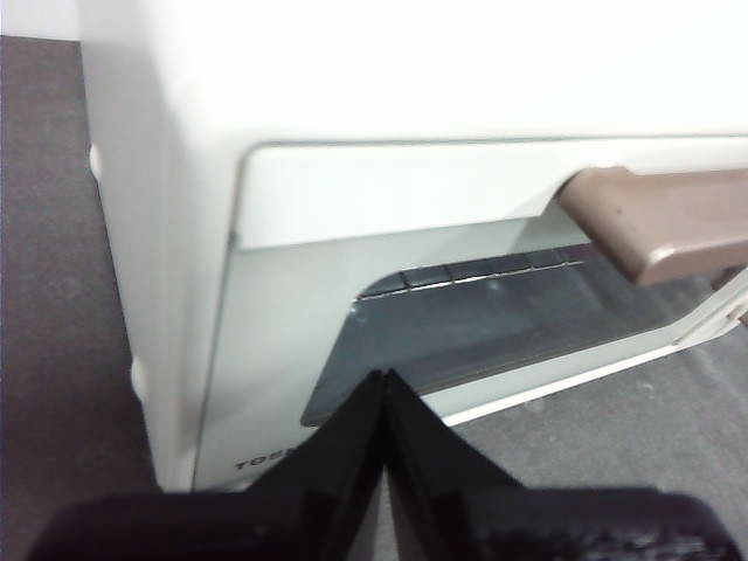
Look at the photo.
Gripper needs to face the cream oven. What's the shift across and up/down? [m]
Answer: 0.008 left, 0.053 up
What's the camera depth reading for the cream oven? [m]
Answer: 0.095
